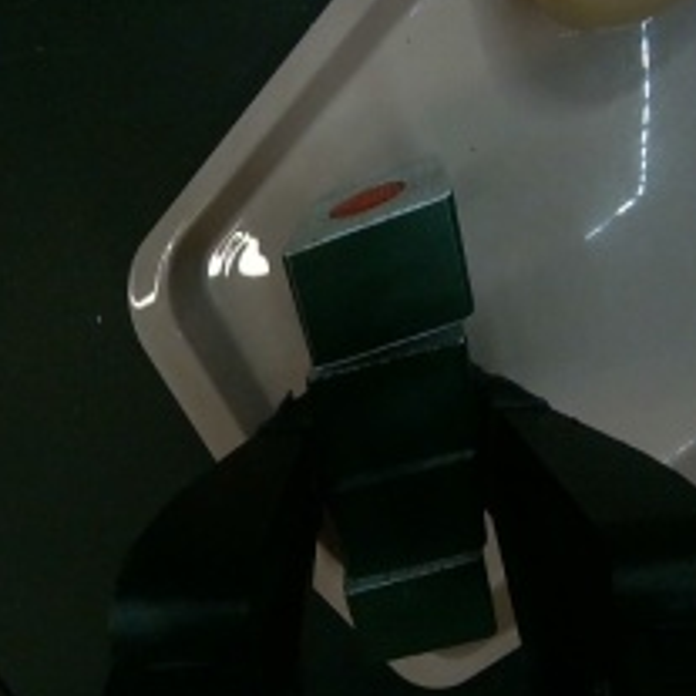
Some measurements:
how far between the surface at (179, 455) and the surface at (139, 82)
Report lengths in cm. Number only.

8.8

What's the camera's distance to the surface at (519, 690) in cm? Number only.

19.5

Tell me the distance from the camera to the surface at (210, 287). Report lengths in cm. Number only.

15.8

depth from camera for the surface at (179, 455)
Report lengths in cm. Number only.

17.9

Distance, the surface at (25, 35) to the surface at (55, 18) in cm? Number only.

1.0

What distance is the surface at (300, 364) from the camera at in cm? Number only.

16.3

